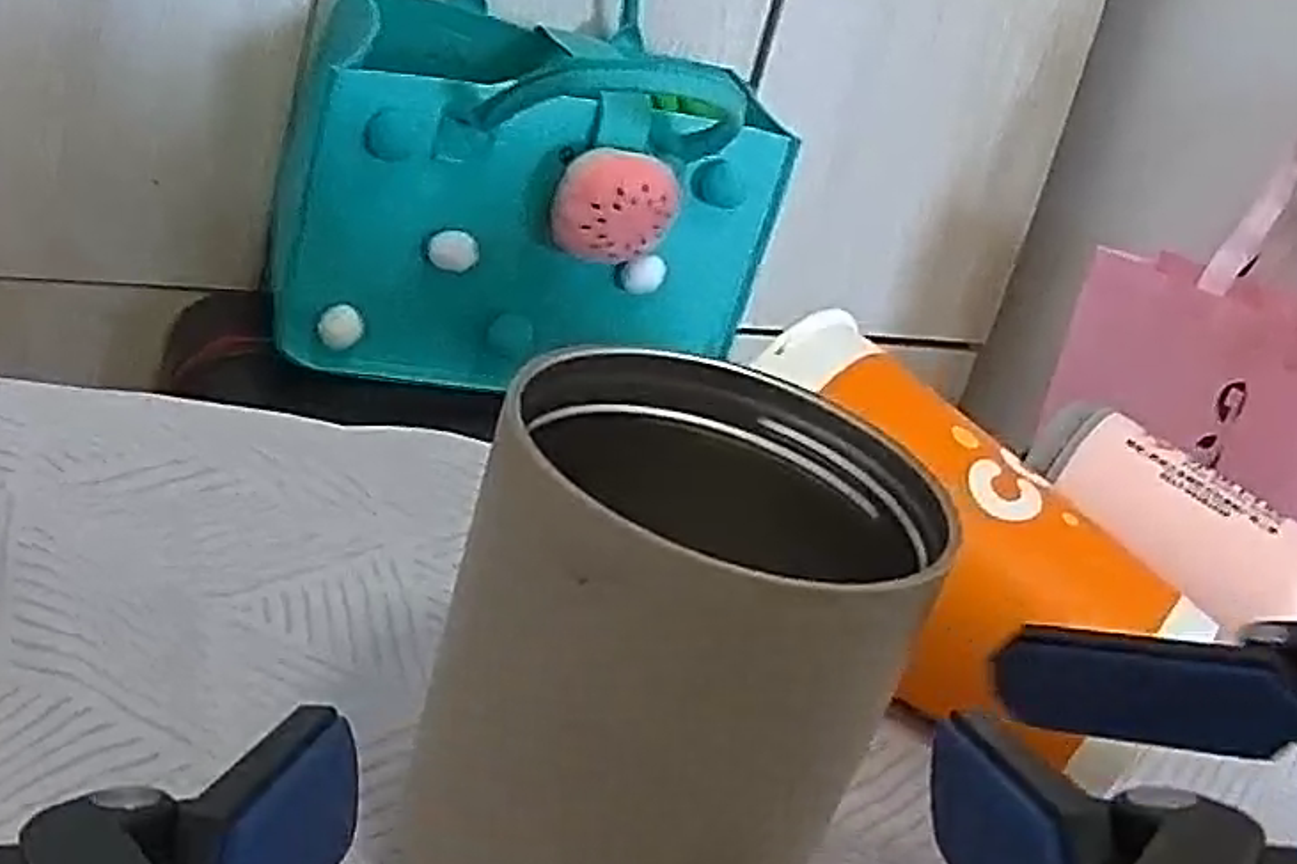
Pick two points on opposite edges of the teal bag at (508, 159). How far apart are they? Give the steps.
Actual size ~ 27.4 cm
Opposite edges: (275, 300), (678, 58)
Size in pixels = sqrt((678 - 275)**2 + (300 - 58)**2) = 470 px
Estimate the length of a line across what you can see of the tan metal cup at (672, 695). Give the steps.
Actual size ~ 6.9 cm
Opposite edges: (447, 624), (861, 755)
Size in pixels = sqrt((861 - 447)**2 + (755 - 624)**2) = 434 px
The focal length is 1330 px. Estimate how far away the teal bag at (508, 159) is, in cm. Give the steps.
Distance = focal length * actual size / size in pixels = 1330 * 27.4 / 470 = 77.5 cm
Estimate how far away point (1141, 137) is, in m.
1.13
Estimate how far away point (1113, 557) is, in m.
0.32
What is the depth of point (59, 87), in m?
0.80
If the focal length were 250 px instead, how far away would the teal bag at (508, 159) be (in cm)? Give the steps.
Distance = focal length * actual size / size in pixels = 250 * 27.4 / 470 = 14.6 cm
